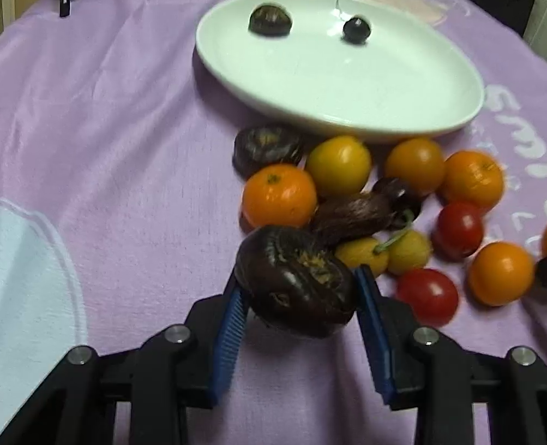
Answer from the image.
What distance separates the dark purple wrinkled fruit at (295, 290) from the camera? (Unit: inches)
=> roughly 3.9 inches
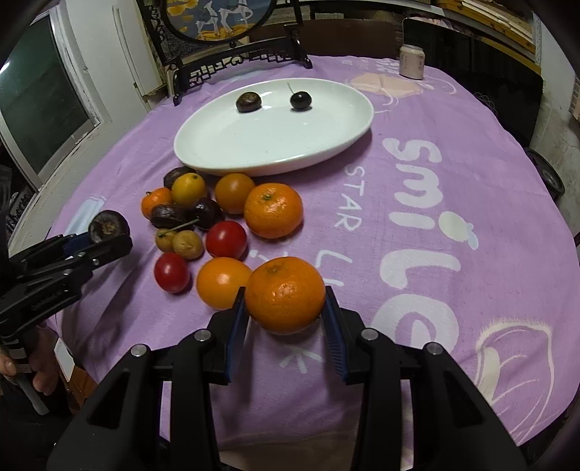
What distance separates the orange mandarin at (285, 294) from the camera? (Unit: inches)
=> roughly 3.7 inches
